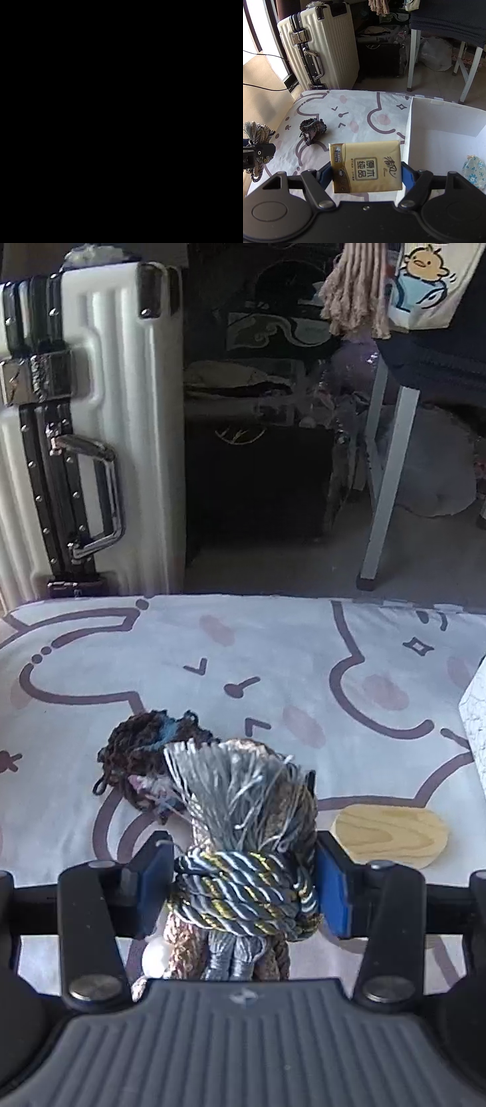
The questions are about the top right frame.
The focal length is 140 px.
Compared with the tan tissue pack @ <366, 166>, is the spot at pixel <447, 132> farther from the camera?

yep

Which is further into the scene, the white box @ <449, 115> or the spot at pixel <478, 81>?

spot at pixel <478, 81>

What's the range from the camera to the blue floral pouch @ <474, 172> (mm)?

254

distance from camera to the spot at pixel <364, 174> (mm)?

114

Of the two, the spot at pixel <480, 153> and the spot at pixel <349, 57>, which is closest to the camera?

spot at pixel <480, 153>

